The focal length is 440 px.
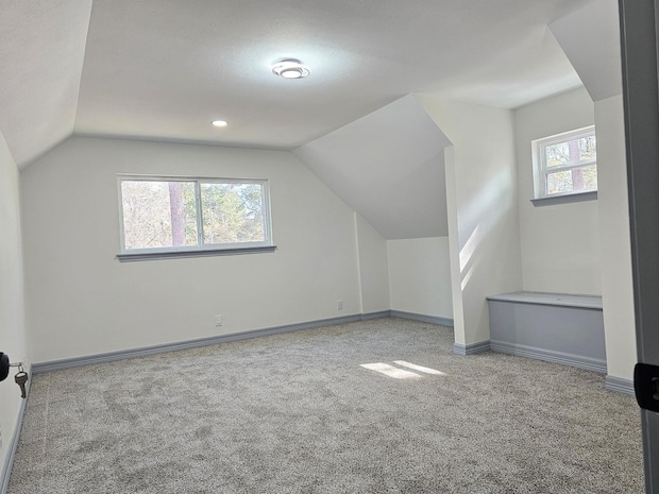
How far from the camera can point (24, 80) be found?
2.24 metres

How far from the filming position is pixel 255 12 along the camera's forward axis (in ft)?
7.48

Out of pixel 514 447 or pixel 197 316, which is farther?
pixel 197 316

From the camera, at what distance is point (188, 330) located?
4.95 meters

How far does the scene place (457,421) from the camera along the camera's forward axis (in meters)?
2.56

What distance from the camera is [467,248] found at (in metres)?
4.00

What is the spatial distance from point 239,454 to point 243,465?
0.45ft

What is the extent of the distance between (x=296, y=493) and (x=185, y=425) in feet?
3.65

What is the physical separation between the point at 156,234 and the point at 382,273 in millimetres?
3032

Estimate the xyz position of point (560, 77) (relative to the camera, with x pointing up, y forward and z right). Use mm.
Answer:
(1347, 3516, 1831)

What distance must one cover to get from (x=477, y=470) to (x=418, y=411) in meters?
0.73

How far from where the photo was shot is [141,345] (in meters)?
4.68

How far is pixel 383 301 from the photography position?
6267 millimetres

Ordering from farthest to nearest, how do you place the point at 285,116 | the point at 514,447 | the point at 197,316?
the point at 197,316
the point at 285,116
the point at 514,447

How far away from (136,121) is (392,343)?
3270 mm

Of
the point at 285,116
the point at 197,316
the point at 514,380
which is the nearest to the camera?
the point at 514,380

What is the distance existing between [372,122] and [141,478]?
3.46 m

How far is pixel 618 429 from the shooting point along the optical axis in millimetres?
2342

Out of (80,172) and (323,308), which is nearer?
(80,172)

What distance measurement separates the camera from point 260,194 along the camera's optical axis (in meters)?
5.57

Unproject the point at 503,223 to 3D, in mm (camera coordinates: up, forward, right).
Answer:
(227, 4298, 1685)

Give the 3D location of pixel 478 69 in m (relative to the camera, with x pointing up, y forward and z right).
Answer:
(1.30, 3.25, 1.09)
